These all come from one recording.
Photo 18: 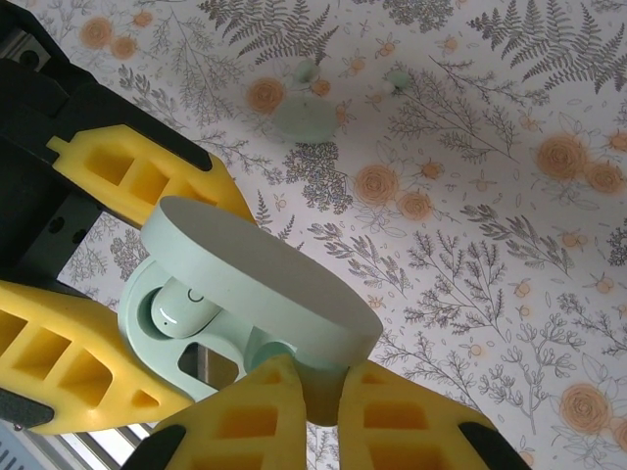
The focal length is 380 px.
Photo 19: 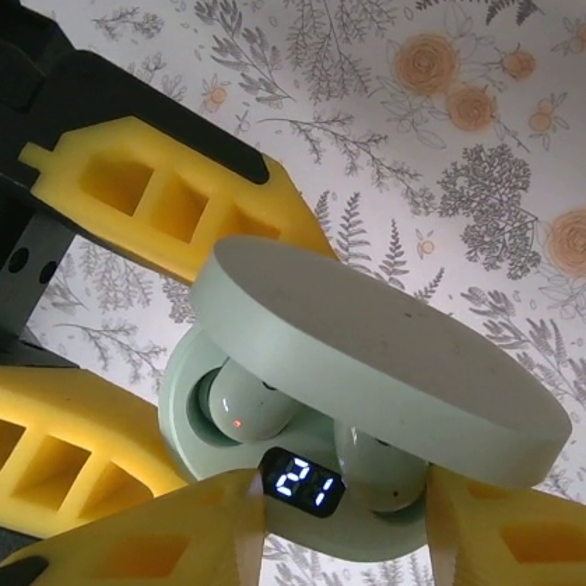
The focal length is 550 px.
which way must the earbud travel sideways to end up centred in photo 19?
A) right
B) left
B
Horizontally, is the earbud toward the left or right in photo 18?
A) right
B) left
B
